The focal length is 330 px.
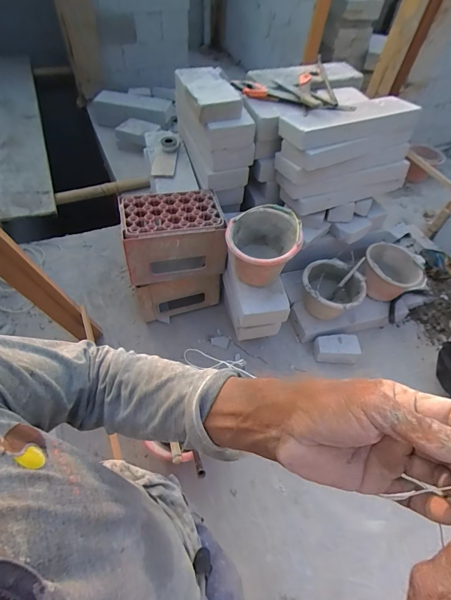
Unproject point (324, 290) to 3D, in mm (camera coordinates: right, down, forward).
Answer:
(502, -50, 1675)

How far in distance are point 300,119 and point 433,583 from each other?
1.605 m

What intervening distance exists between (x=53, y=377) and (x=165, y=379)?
0.327 feet

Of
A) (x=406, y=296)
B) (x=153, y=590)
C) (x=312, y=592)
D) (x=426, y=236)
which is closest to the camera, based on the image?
(x=153, y=590)

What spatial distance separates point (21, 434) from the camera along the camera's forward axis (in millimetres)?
236

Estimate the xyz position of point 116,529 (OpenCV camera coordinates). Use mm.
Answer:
(-93, 196, 282)

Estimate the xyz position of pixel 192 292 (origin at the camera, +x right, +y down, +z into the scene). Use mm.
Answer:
(-167, -40, 1663)

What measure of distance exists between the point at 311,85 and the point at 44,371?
72.89 inches

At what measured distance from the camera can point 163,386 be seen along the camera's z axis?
30.8 cm

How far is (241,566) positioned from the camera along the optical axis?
1.208 meters

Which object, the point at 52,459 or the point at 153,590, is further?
the point at 153,590

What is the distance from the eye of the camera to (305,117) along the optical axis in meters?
1.441

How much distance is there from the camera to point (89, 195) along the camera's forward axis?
94.90 inches

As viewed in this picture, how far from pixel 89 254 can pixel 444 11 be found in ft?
8.587

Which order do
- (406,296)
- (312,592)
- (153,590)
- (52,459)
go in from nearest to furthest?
(52,459)
(153,590)
(312,592)
(406,296)

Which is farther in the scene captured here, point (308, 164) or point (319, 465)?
point (308, 164)

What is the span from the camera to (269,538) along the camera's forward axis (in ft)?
4.145

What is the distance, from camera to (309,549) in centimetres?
124.3

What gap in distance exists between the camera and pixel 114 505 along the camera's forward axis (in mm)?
294

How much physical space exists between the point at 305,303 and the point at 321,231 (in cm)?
38.9

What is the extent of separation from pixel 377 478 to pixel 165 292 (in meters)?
1.437

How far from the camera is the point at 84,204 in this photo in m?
2.420

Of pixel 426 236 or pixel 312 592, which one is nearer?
pixel 312 592
